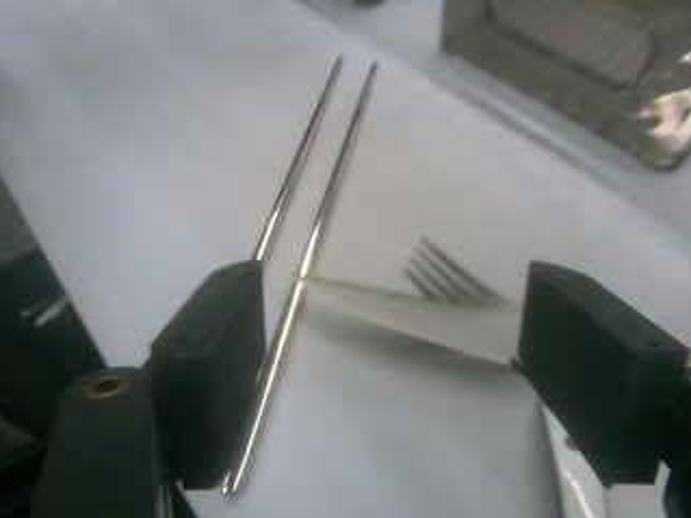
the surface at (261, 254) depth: 22.3 cm
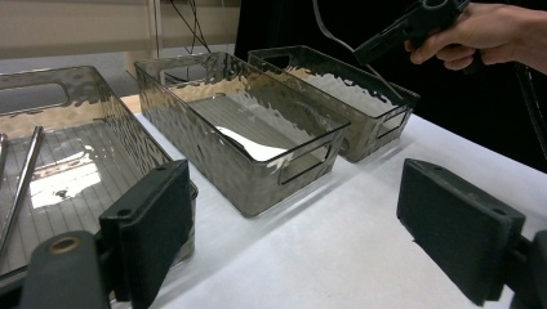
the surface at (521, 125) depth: 70.5 cm
